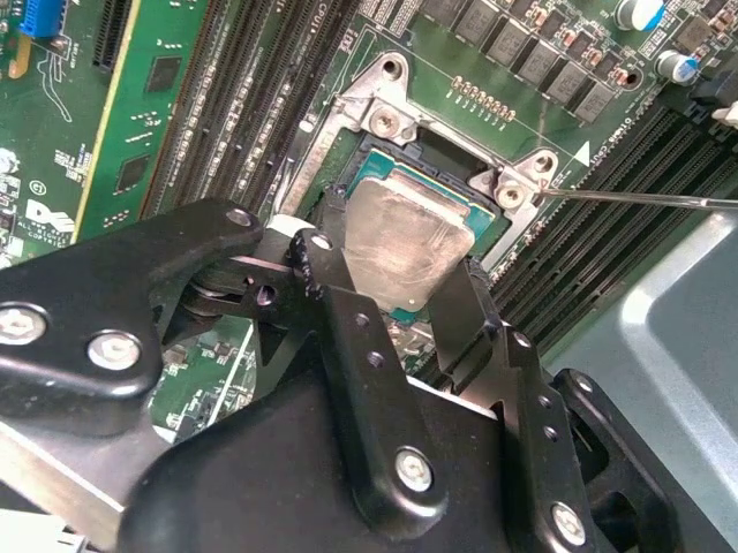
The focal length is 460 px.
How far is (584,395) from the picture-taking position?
0.351 feet

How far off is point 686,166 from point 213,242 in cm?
14.5

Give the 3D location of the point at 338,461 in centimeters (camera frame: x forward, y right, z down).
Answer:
(6.5, -0.4, 2.7)

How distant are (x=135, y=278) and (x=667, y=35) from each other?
0.478 ft

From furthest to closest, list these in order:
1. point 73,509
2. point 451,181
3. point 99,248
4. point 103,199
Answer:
point 451,181 > point 103,199 > point 99,248 > point 73,509

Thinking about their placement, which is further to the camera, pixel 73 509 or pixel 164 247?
pixel 164 247

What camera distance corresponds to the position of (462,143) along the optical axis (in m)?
0.137

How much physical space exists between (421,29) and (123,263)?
0.097 metres

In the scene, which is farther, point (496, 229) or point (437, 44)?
point (496, 229)

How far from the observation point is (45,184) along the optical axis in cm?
14.8

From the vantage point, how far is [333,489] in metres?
0.061

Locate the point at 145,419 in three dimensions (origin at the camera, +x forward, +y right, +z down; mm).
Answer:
(63, -31, 20)

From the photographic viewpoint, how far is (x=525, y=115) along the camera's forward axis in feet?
0.445

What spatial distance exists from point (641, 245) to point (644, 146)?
3.8 centimetres

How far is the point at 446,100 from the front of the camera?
0.133 m

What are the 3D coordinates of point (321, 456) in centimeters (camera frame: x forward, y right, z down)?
(6.4, -0.6, 2.6)

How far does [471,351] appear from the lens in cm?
12.5

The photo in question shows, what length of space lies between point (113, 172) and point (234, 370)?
10.3 centimetres

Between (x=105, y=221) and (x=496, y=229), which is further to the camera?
(x=496, y=229)

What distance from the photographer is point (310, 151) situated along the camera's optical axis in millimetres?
141

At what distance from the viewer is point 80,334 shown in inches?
2.33

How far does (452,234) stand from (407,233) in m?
0.014

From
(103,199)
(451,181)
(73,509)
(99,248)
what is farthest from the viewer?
(451,181)
